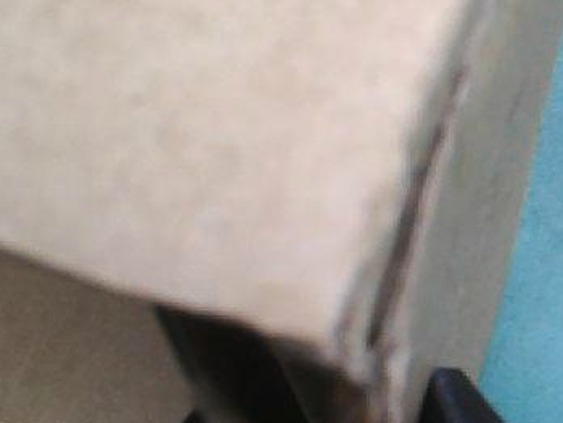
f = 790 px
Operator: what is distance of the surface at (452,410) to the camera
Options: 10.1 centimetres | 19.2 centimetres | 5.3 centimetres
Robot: 10.1 centimetres
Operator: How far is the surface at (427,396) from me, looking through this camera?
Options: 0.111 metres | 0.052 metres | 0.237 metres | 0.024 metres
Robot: 0.111 metres
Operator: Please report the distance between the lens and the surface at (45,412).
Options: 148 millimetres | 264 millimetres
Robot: 264 millimetres
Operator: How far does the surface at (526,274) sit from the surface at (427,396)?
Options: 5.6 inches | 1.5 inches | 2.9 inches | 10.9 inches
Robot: 5.6 inches
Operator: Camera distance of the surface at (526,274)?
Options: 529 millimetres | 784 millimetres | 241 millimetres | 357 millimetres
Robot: 241 millimetres
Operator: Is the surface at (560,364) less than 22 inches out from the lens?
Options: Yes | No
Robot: Yes
